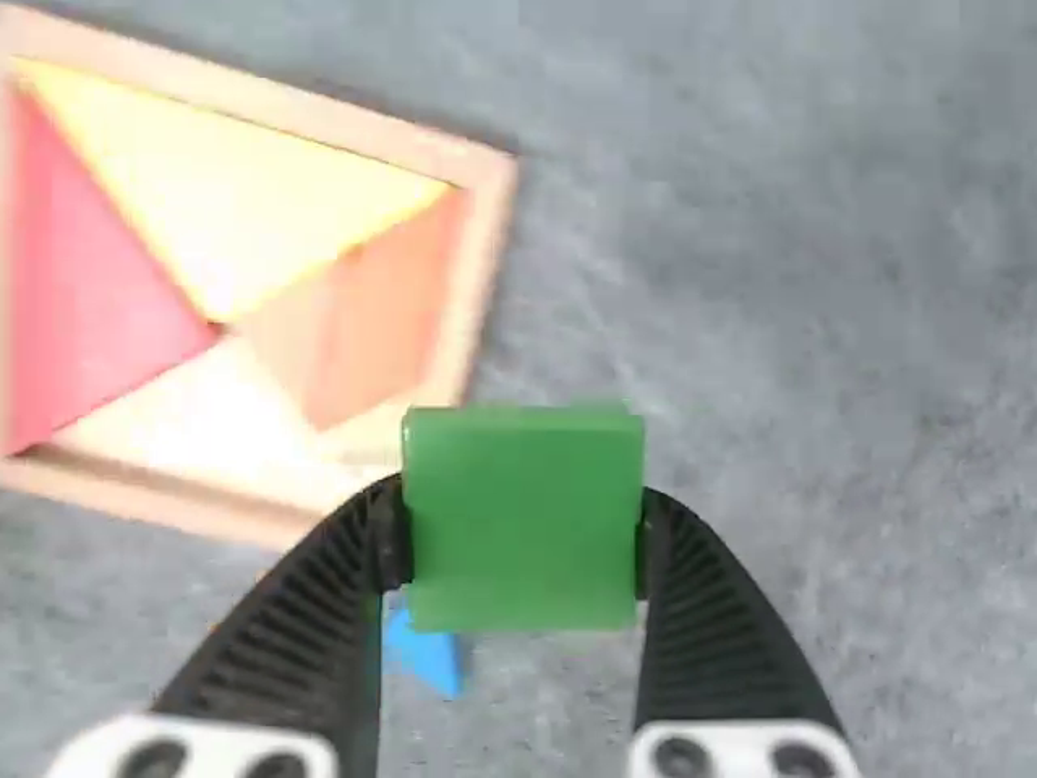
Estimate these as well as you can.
If I poke the yellow triangle at (247, 206) on its left side, will it slide toward the centre of the photo?
[a] no [b] yes
b
If the robot visits the green square at (524, 495) first and then the red triangle at (102, 323), which way does it travel between them, right or left?
[a] left [b] right
a
The arm nudges the green square at (524, 495) directly toward the red triangle at (102, 323). In which image direction does the green square at (524, 495) move, right or left?
[a] right [b] left
b
